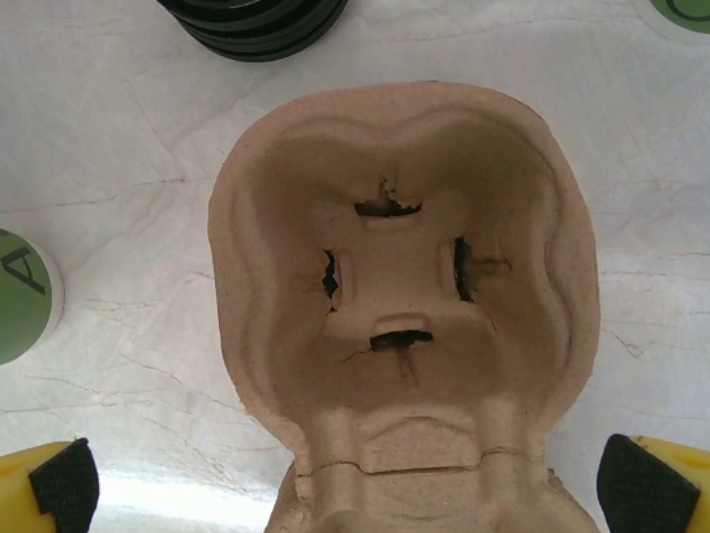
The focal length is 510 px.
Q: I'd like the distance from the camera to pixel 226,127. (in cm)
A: 24.6 cm
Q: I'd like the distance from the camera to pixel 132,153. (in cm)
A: 24.7 cm
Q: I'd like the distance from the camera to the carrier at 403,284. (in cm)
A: 18.3 cm
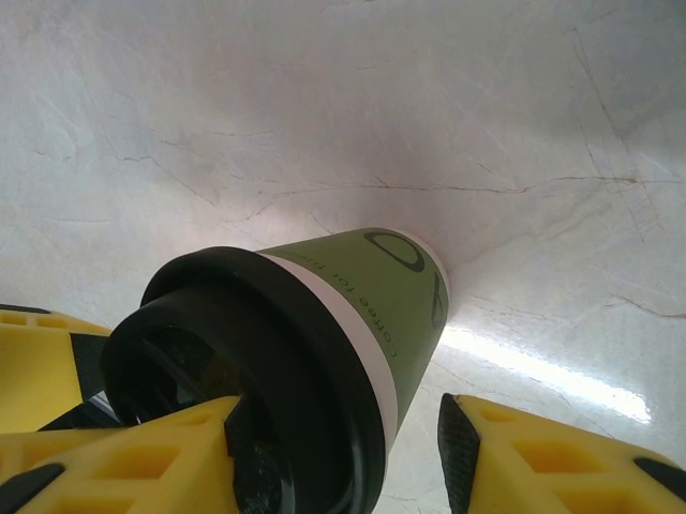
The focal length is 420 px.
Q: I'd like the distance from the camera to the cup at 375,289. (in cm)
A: 12.6 cm
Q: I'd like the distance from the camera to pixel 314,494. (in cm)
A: 9.2 cm
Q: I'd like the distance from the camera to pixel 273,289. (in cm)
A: 9.9 cm
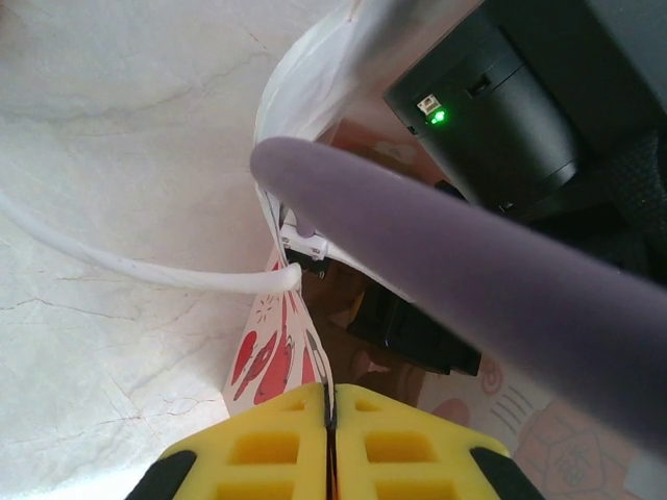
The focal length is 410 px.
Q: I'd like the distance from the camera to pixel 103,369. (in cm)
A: 27.1 cm
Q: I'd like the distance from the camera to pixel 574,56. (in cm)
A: 10.0 cm
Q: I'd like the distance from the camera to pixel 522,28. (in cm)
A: 10.1 cm
